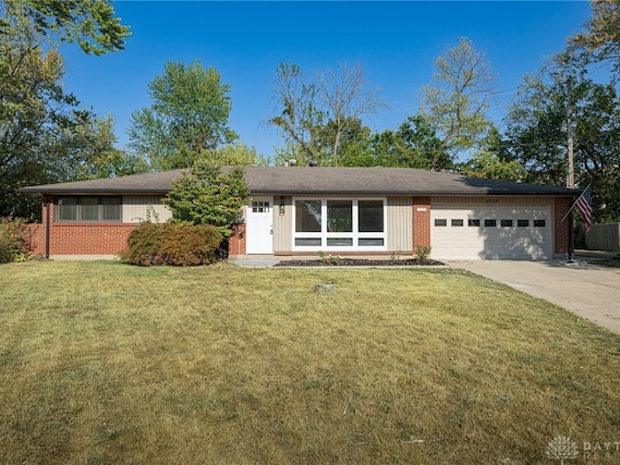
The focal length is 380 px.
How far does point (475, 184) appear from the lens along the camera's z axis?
14534 mm

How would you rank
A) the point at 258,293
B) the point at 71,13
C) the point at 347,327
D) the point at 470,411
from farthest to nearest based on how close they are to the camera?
the point at 71,13 → the point at 258,293 → the point at 347,327 → the point at 470,411

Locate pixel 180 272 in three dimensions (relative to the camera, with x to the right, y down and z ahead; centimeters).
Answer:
(-332, 103, 979)

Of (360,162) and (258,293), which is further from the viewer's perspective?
(360,162)

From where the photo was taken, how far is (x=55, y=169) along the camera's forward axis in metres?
23.5

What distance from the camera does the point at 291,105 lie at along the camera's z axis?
3129cm

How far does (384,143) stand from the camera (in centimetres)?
3094

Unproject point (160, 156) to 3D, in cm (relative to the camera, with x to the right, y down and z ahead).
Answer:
(-1339, -685, 3433)

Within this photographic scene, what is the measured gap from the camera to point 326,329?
4719 millimetres

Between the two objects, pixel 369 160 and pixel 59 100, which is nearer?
pixel 59 100

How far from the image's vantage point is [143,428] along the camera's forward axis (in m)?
2.54

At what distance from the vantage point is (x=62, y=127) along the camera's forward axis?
75.2 feet

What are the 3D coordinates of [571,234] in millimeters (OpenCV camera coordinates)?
(9364, 78, 13352)

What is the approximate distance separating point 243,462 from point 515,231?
46.3ft

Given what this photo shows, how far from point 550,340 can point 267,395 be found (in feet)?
11.0

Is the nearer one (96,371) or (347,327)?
(96,371)

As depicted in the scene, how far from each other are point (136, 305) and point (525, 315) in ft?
19.2

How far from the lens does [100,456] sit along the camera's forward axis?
2.24m

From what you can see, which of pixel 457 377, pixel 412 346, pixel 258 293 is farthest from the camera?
pixel 258 293

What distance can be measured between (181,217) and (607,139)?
25.6 m

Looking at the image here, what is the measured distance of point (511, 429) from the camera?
8.18 feet

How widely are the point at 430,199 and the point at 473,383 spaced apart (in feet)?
37.1

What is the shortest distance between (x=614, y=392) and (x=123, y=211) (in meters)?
14.2
